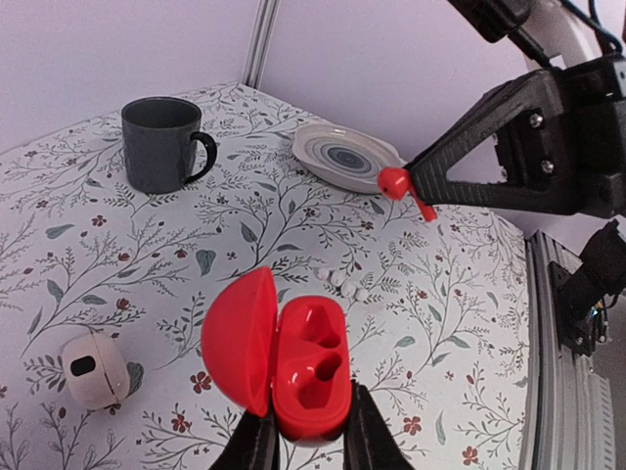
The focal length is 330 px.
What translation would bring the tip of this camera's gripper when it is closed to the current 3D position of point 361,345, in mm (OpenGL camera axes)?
(45, -48, -186)

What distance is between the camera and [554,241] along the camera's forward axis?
57.6 centimetres

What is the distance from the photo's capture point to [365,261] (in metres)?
0.366

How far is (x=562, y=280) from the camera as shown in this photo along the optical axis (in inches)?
17.71

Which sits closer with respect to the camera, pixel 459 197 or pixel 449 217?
pixel 459 197

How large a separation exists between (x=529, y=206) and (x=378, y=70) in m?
0.570

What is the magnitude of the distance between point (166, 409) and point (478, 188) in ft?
0.757

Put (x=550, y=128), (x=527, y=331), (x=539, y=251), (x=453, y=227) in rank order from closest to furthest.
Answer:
1. (x=550, y=128)
2. (x=527, y=331)
3. (x=453, y=227)
4. (x=539, y=251)

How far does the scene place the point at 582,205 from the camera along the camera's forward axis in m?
0.117

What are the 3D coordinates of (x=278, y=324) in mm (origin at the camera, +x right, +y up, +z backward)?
(-10, -29, -99)

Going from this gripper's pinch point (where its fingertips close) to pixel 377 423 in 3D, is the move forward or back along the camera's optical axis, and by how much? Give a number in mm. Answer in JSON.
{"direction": "back", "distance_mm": 25}

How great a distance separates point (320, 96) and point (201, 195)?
0.435 meters

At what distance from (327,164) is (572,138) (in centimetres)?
38.8

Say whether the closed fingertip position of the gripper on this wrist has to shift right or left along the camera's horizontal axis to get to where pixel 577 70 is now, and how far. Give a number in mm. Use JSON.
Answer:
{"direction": "right", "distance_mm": 117}

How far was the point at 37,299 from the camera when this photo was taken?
213 mm

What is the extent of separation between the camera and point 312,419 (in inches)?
2.79

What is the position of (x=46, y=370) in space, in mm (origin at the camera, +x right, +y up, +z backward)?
(-193, -102, -177)

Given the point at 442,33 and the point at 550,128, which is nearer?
the point at 550,128

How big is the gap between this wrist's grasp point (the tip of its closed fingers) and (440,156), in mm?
109

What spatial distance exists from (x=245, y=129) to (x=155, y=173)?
235 millimetres

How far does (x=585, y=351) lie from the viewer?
33.1 cm

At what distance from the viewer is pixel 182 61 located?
21.40 inches

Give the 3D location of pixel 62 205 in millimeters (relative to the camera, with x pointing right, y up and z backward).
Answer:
(-271, 28, -296)

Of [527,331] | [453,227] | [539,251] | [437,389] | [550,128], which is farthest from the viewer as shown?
[539,251]

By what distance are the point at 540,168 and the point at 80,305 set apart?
1.057 ft

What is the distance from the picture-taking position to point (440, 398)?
255 millimetres

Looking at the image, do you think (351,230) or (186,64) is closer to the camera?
(351,230)
